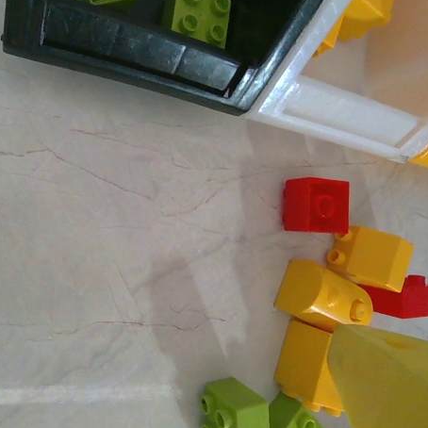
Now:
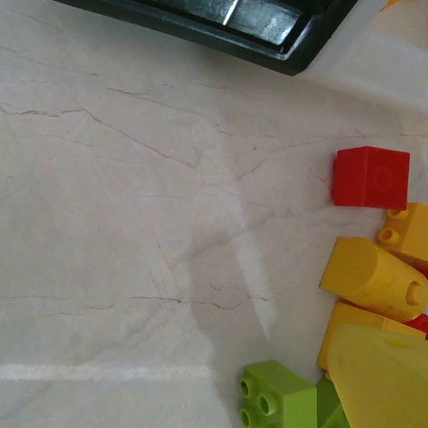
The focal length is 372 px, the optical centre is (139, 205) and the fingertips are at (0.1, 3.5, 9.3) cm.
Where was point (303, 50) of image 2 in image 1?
[244, 94]
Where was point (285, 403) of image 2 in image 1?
[238, 419]
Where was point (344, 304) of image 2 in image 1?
[297, 321]
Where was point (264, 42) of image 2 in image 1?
[209, 88]
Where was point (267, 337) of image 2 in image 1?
[225, 356]
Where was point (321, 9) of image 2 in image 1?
[256, 61]
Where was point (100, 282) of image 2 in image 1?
[65, 309]
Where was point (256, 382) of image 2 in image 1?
[214, 398]
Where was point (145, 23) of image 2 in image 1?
[101, 73]
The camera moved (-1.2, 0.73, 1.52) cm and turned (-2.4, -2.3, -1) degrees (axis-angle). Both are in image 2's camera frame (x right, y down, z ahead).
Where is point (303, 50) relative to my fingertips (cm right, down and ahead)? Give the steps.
In image 1: (244, 94)
Lens distortion: small
With the camera's turn undone = (244, 94) rotated by (2.4, 2.3, 1) degrees = (264, 77)
Disparity in x = 264 − 303 = -39 px
Pixels from centre = 264 − 139 = 125 px
Depth = (focal length × move right − pixels from centre × move ahead) ÷ disparity = (372 × (-1.2) − 125 × 1.52) ÷ (-39) = (-446.4 − 190) ÷ (-39) = -636.4 ÷ (-39) = 16.3 cm
Right of the camera ≈ 7.3 cm
Down from the camera ≈ -6.9 cm
From the fingertips = (right, down, depth) − fingertips = (7.3, -6.9, 16.3) − (0.1, 3.5, 9.3) = (7.2, -10.4, 7.0) cm
Would the fingertips close on that exact spot? no
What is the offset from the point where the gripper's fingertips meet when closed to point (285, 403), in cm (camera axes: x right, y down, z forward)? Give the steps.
In image 1: (238, 419)
Lens distortion: small
With the camera's turn undone = (238, 419) rotated by (2.4, 2.3, 1) degrees = (248, 403)
Disparity in x = 248 − 285 = -37 px
Pixels from centre = 248 − 139 = 109 px
Depth = (focal length × move right − pixels from centre × move ahead) ÷ disparity = (372 × (-1.2) − 109 × 1.52) ÷ (-37) = (-446.4 − 165.68) ÷ (-37) = -612.08 ÷ (-37) = 16.5 cm
Right of the camera = (x − centre x) × depth ÷ focal length = (285 − 139) × 16.5 ÷ 372 = 6.5 cm
Down from the camera = (y − centre y) × depth ÷ focal length = (403 − 205) × 16.5 ÷ 372 = 8.8 cm
From the fingertips = (right, down, depth) − fingertips = (6.5, 8.8, 16.5) − (0.1, 3.5, 9.3) = (6.4, 5.3, 7.2) cm
Would the fingertips close on that exact spot? no
